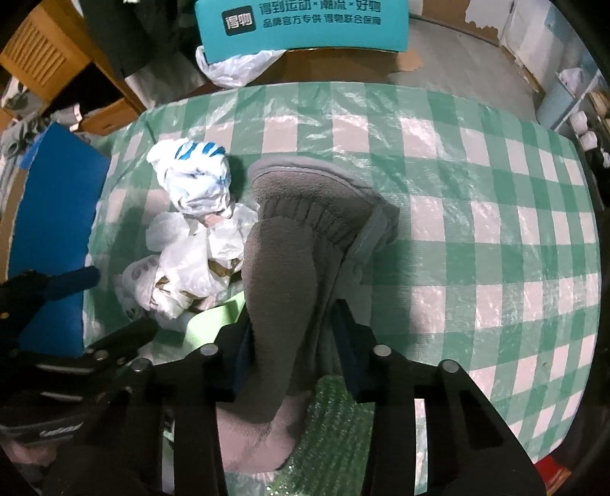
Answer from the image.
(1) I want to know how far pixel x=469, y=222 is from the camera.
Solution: 15.3cm
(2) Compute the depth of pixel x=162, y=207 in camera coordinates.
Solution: 18.9cm
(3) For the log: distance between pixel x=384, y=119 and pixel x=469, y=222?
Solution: 11.2cm
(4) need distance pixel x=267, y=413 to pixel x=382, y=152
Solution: 19.6cm
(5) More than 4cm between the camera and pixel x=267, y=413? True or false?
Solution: true
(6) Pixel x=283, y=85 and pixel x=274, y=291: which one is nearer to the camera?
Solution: pixel x=274, y=291
